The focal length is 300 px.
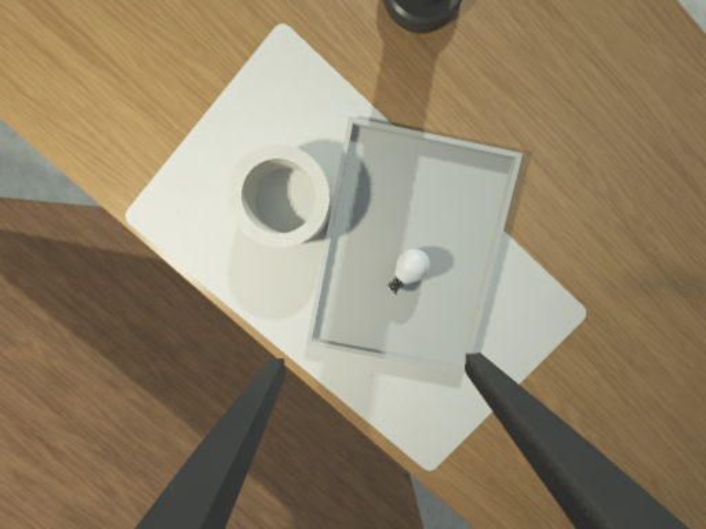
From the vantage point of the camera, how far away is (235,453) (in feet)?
0.291

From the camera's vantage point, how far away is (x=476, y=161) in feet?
1.150

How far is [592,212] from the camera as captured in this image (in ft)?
1.188

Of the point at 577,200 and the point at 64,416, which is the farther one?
the point at 64,416

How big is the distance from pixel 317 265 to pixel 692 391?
20.11 inches

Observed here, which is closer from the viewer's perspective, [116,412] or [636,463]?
[636,463]

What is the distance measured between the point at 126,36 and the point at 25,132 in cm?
16.0

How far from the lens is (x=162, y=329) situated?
2.361 feet

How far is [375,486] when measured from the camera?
85.7 cm

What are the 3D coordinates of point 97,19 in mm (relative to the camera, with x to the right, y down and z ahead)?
(-282, -270, 331)

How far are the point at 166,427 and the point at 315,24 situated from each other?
662 millimetres

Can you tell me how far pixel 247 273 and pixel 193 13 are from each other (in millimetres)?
294

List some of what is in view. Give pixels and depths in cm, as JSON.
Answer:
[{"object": "bulb", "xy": [410, 269], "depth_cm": 32.8}, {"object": "tray", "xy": [395, 215], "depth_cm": 35.6}]

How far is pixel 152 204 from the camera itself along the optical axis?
354 millimetres

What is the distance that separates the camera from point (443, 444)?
393mm

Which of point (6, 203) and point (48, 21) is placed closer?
point (48, 21)

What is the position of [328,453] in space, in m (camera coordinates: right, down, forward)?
(-0.066, 0.515, 0.818)

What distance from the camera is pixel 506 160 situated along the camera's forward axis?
351 mm
